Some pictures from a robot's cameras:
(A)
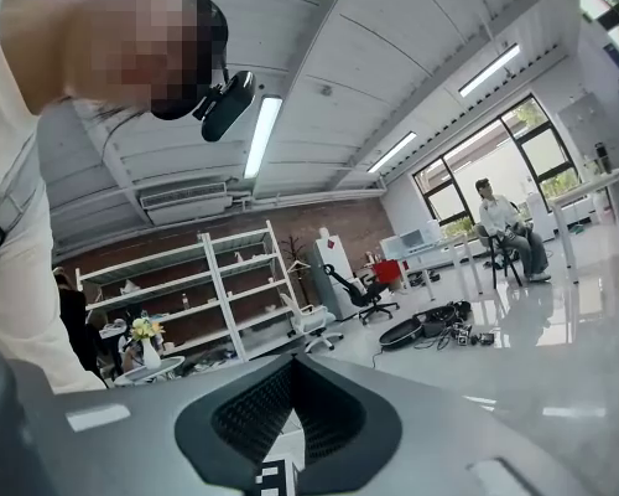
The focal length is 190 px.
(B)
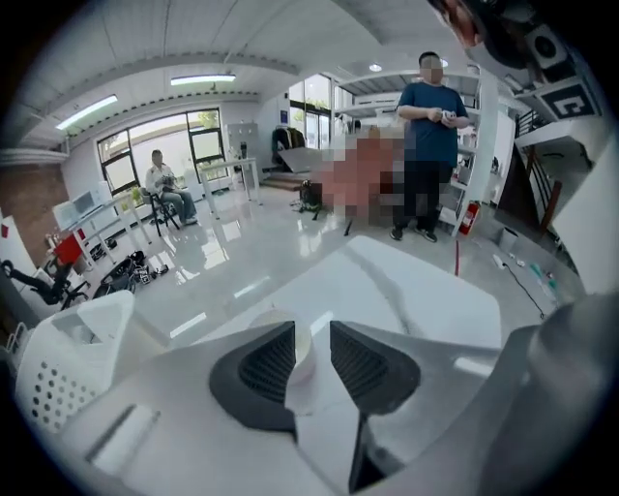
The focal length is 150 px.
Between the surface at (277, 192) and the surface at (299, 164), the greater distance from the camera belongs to the surface at (299, 164).
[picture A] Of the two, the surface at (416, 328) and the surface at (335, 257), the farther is the surface at (335, 257).
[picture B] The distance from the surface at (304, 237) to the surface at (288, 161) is three hundred thirty-eight centimetres.
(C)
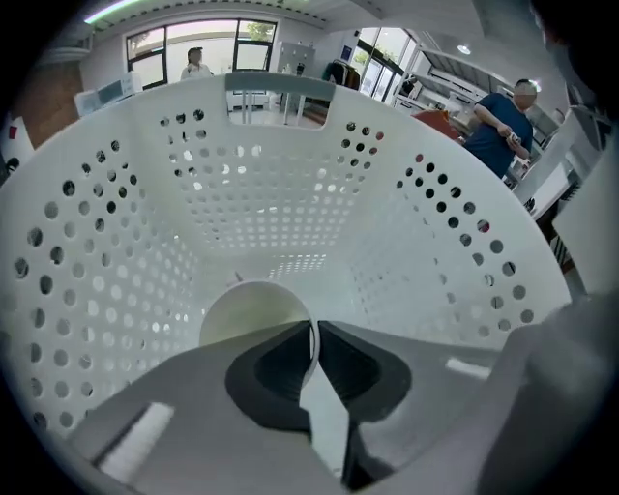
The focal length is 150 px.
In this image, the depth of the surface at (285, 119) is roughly two hundred four centimetres.
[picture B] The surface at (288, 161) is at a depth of three hundred seventy-four centimetres.
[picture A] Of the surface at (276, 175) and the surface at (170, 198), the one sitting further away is the surface at (276, 175).
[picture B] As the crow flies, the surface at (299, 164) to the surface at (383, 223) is three hundred thirty-four centimetres.
